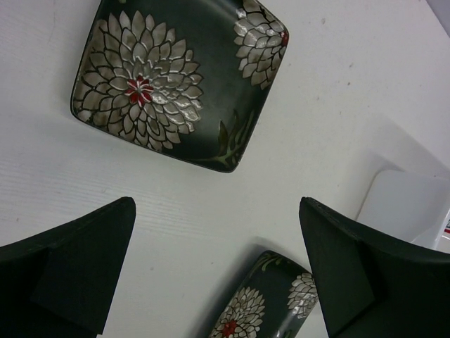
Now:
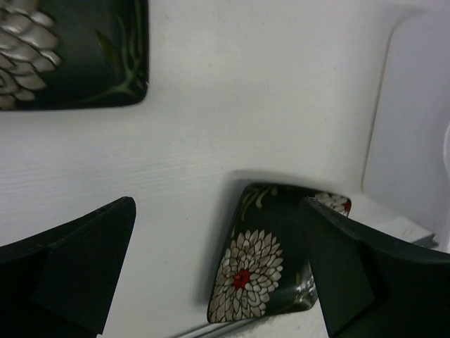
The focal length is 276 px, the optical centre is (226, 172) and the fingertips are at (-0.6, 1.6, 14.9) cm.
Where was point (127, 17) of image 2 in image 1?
[242, 119]
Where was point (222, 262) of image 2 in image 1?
[226, 307]
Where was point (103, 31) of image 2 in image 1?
[224, 122]
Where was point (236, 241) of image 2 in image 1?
[239, 293]
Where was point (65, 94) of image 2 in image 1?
[188, 151]
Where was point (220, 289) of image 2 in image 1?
[213, 332]
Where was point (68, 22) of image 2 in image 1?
[208, 110]
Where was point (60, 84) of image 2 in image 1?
[187, 144]
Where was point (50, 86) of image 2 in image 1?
[181, 143]
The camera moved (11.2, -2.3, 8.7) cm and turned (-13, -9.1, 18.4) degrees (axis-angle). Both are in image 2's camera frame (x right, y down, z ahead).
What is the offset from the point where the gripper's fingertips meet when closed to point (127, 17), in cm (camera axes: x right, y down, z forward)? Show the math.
Same point in image 1: (242, 119)
Lens distortion: small
Corrected for the turn = (242, 119) rotated by (13, 9.1, -18.4) degrees = (259, 39)
Parallax in x = 259 − 127 = 132 px
Pixels from centre = 259 − 226 = 33 px
Depth = (focal length × move right − pixels from centre × move ahead) / parallax = (276 × 11.2 − 33 × 8.7) / 132 = (3091.2 − 287.1) / 132 = 2804.1 / 132 = 21.2 cm
Right of the camera ≈ -7.7 cm
Down from the camera ≈ -12.1 cm
Offset = (right, down, depth) − fingertips = (-7.7, -12.1, 21.2) − (-0.6, 1.6, 14.9) = (-7.1, -13.7, 6.3) cm
If I closed now, would that point be between the fingertips? no
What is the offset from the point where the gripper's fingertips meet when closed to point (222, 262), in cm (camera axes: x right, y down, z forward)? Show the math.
Same point in image 1: (226, 307)
Lens distortion: small
Corrected for the turn = (226, 307) rotated by (13, 9.1, -18.4) degrees = (299, 226)
Parallax in x = 299 − 222 = 77 px
Pixels from centre = 299 − 226 = 73 px
Depth = (focal length × move right − pixels from centre × move ahead) / parallax = (276 × 11.2 − 73 × 8.7) / 77 = (3091.2 − 635.1) / 77 = 2456.1 / 77 = 31.9 cm
Right of the camera = (x − centre x) × depth / focal length = (222 − 226) × 31.9 / 276 = -0.5 cm
Down from the camera = (y − centre y) × depth / focal length = (262 − 172) × 31.9 / 276 = 10.4 cm
Offset = (right, down, depth) − fingertips = (-0.5, 10.4, 31.9) − (-0.6, 1.6, 14.9) = (0.1, 8.8, 17.0) cm
If I closed now, would that point be between the fingertips? no
